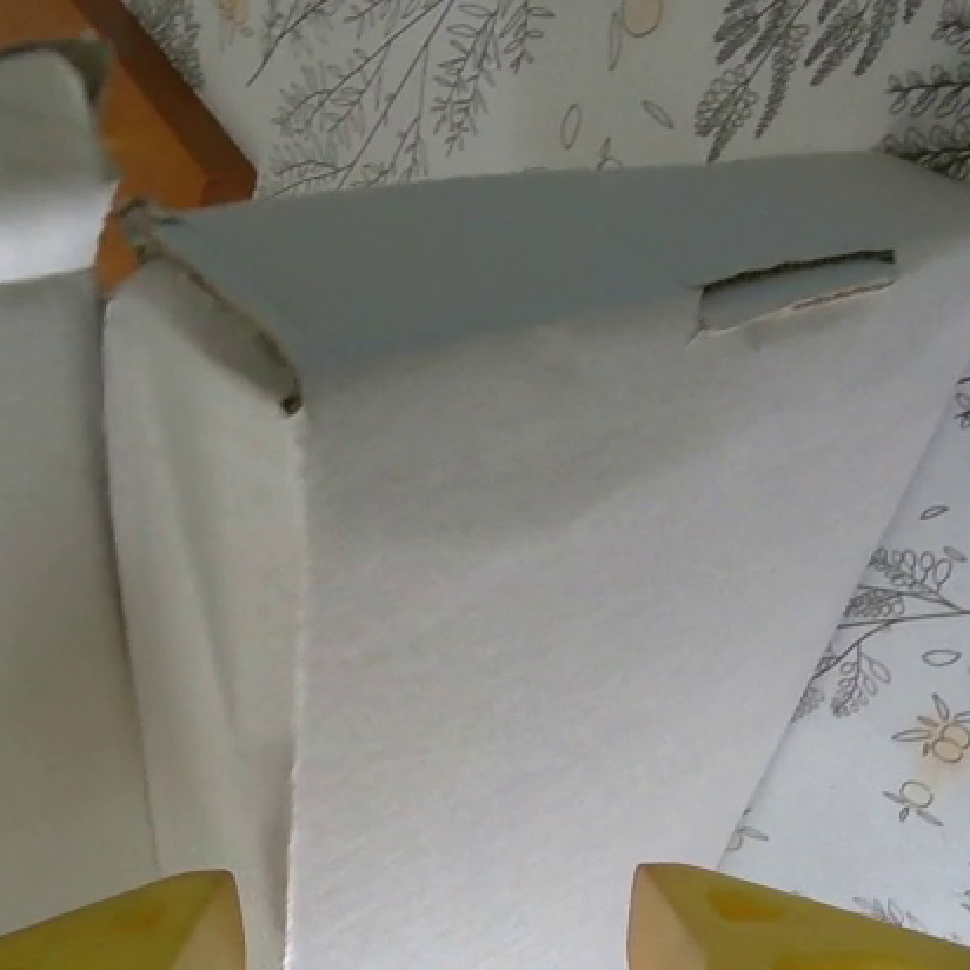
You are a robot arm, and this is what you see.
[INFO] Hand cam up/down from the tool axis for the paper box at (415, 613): up
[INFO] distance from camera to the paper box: 8 cm
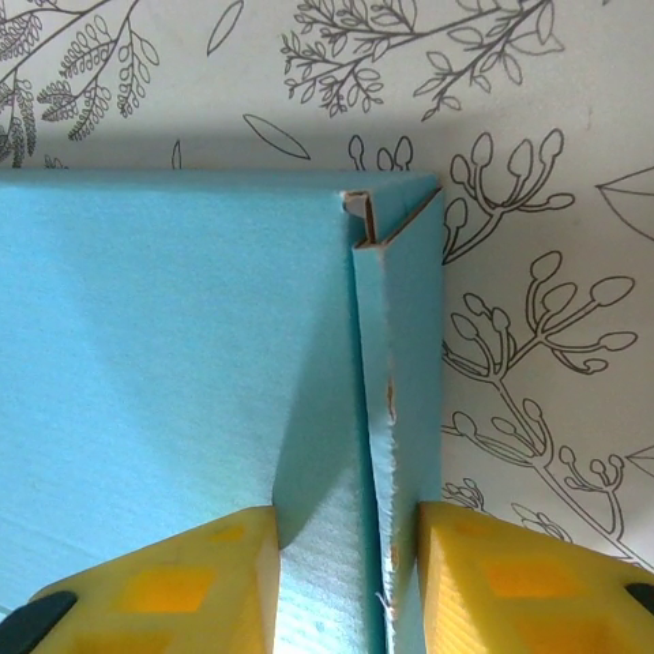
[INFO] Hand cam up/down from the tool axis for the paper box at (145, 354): up
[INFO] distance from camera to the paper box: 9 cm
